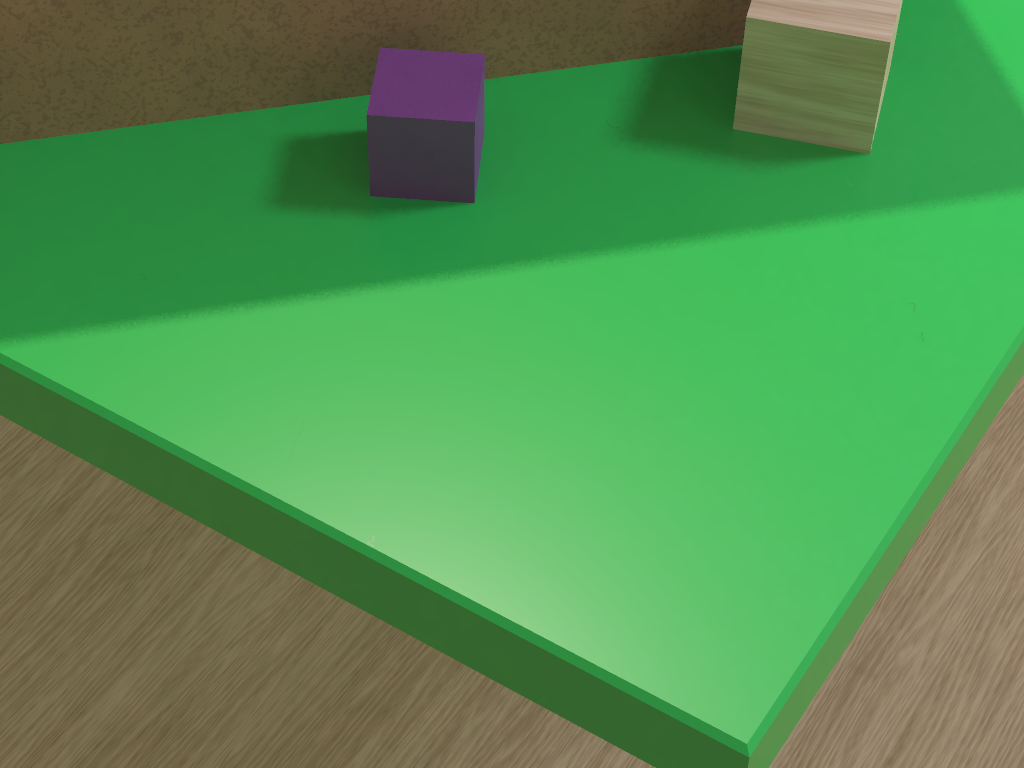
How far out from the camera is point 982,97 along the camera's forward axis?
0.698m

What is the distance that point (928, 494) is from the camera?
1.938ft

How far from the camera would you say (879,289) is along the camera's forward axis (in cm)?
63.5

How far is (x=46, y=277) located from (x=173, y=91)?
0.268ft

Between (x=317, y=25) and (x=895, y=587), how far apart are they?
0.845 m

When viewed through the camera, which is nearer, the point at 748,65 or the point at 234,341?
the point at 234,341

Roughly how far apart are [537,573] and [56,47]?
23.6 cm

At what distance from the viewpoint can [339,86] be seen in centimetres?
68.9

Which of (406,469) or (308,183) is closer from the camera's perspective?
(406,469)

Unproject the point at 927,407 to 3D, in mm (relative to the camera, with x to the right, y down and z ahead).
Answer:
(120, 7, 602)

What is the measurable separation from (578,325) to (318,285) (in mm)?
80

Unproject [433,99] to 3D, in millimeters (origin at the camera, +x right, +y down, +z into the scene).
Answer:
(-24, -87, 641)

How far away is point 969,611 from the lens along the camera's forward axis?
1396mm

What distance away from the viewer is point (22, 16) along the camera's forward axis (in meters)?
0.641

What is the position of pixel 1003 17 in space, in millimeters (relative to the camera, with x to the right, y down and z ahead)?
(172, -128, 729)

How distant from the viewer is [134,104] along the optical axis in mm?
675

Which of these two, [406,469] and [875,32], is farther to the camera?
[875,32]

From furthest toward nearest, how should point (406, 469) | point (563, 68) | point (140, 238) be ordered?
point (563, 68) → point (140, 238) → point (406, 469)

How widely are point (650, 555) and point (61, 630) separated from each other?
2.902 feet

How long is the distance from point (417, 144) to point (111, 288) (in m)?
0.103

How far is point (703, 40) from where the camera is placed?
2.330ft

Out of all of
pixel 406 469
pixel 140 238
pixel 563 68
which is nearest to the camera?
pixel 406 469

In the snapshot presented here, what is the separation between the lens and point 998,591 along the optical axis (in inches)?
55.43
